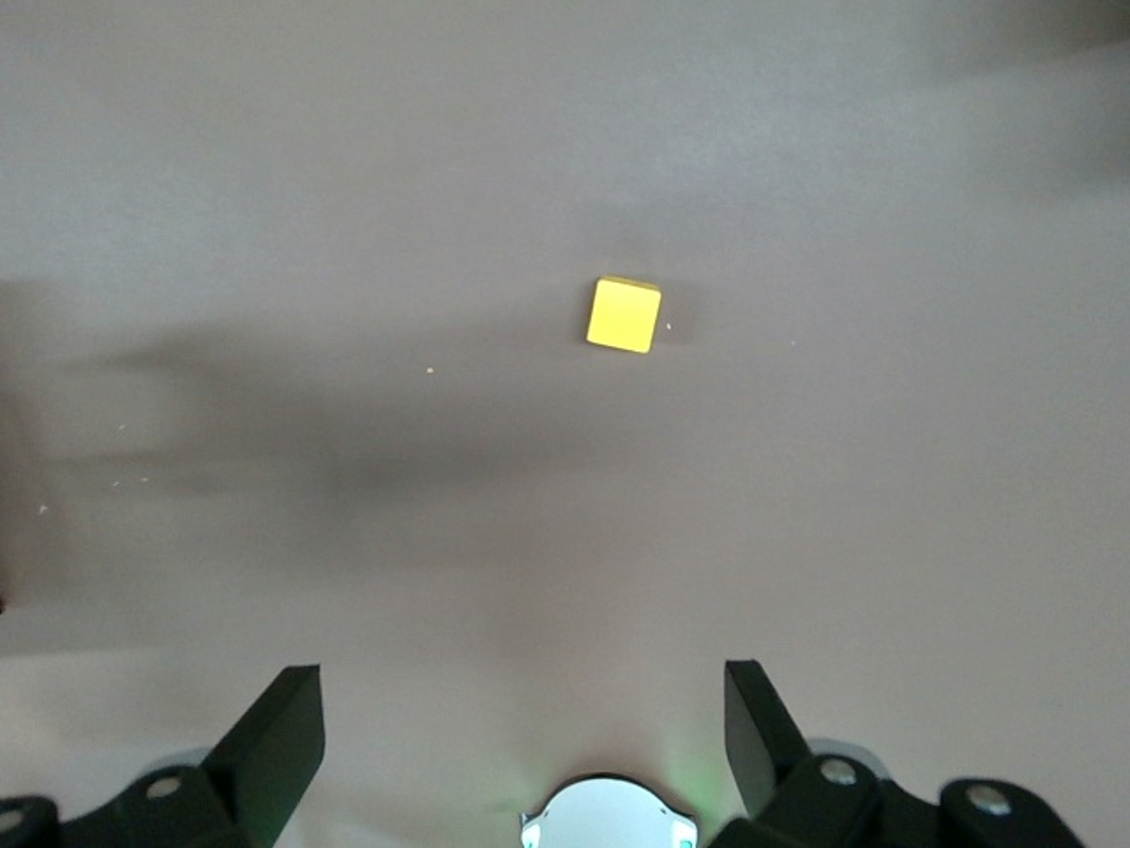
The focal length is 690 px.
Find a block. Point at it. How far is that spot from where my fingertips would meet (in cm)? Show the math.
Where the fingertips would meet: at (524, 675), depth ≈ 16.4 cm
Block: at (624, 315), depth ≈ 53.3 cm
Forward = object depth − fingertip depth = 53.3 − 16.4 = 36.9 cm
Right of the fingertips ≈ 5.3 cm
Down from the fingertips ≈ -14.6 cm
Straight-line distance = √(forward² + right² + down²) = √(36.9² + 5.3² + (-14.6)²) = 40.0 cm
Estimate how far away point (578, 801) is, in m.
0.704
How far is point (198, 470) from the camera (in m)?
0.660
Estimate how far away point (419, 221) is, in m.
0.569
